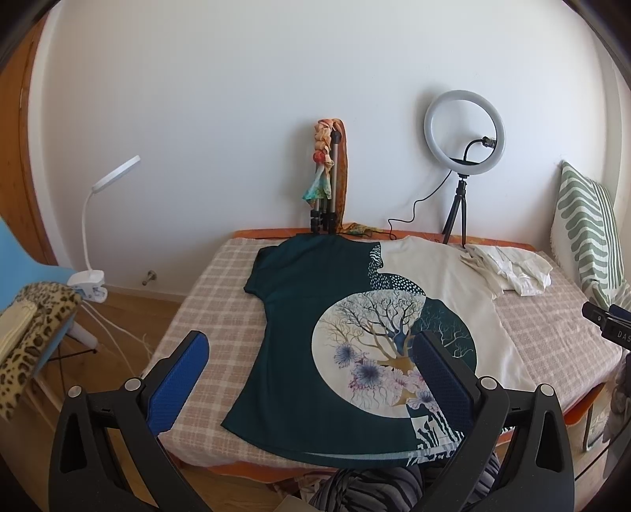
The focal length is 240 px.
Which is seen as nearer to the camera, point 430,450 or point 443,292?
point 430,450

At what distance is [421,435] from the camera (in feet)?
0.714

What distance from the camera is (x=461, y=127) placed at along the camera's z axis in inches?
20.90

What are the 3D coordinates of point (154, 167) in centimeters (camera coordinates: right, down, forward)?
(-52.1, -31.4, 64.0)

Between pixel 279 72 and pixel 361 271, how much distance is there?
22.11 inches

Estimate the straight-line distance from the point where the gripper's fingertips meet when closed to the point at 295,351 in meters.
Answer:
0.239

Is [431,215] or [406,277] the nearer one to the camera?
[406,277]

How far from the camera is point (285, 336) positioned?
0.371 m

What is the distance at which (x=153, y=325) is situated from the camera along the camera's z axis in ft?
2.693

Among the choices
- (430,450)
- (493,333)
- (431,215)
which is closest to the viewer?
(430,450)

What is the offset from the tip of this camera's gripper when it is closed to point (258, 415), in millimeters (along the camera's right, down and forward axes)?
(-65, 159, 124)

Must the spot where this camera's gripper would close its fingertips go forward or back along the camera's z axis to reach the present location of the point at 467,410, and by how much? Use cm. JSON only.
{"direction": "back", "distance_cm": 7.6}

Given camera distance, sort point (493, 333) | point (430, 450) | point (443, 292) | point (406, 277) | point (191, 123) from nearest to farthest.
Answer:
point (430, 450)
point (493, 333)
point (443, 292)
point (406, 277)
point (191, 123)

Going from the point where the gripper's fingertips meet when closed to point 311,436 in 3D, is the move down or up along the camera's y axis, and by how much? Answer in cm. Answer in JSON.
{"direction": "down", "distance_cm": 17.2}

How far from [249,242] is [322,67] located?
20.76 inches

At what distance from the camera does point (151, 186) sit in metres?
0.676

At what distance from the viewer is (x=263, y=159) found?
63.5 centimetres

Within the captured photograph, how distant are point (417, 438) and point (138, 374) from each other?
34.22 inches

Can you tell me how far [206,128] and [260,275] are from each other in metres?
0.467

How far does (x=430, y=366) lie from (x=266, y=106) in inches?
26.69

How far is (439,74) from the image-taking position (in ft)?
1.496

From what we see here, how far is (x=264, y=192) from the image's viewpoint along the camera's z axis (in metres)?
0.689

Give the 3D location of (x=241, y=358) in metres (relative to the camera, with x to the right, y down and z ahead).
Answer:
(-0.105, 0.147, 0.338)

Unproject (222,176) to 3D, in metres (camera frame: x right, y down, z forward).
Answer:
(-0.265, -0.254, 0.662)

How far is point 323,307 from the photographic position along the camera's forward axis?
0.430m

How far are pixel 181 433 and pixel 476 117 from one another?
3.189ft

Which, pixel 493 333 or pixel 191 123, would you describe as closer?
pixel 493 333
